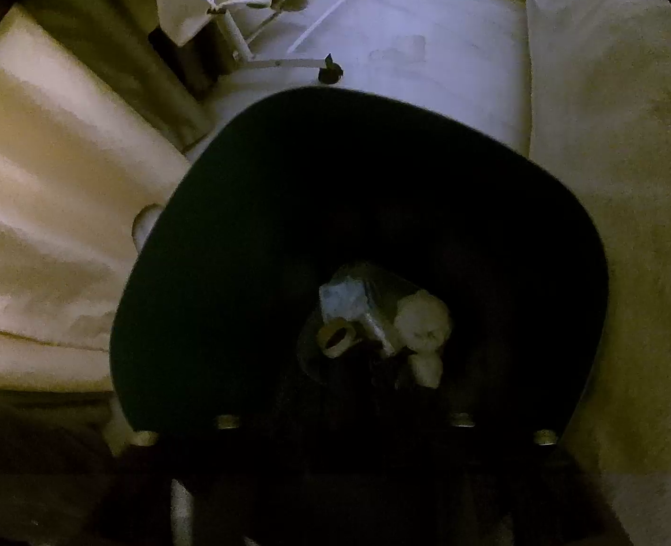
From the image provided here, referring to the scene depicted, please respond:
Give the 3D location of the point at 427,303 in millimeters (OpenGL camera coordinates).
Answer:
(110, -36, -332)

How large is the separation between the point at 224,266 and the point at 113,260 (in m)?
0.388

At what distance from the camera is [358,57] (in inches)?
20.05

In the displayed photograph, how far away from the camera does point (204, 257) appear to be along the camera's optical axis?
17.6cm

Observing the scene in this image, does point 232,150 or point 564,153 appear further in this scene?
point 564,153

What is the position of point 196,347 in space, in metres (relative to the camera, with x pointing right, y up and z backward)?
(-0.103, -0.053, -0.192)

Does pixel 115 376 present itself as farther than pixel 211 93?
No

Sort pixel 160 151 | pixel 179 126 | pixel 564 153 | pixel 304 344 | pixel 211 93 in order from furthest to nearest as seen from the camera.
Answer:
pixel 211 93, pixel 179 126, pixel 160 151, pixel 304 344, pixel 564 153

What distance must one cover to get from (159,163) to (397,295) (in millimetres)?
444

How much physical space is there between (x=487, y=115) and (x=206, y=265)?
51.0cm

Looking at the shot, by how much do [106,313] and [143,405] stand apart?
432 mm

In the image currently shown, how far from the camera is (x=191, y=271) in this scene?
0.559ft

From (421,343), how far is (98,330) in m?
0.572

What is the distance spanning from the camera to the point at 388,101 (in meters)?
0.123

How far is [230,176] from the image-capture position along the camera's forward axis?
16.2cm

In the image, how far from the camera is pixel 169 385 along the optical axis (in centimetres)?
16.4

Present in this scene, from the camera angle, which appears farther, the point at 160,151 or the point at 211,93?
the point at 211,93

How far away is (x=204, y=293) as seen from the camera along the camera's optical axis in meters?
0.188

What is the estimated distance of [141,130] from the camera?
345mm

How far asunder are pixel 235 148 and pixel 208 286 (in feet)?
0.311

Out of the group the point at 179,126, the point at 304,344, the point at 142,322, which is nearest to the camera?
the point at 142,322

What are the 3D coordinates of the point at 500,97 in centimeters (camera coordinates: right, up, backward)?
(31.3, 34.6, -41.8)

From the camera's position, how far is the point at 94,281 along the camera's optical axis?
1.251 feet
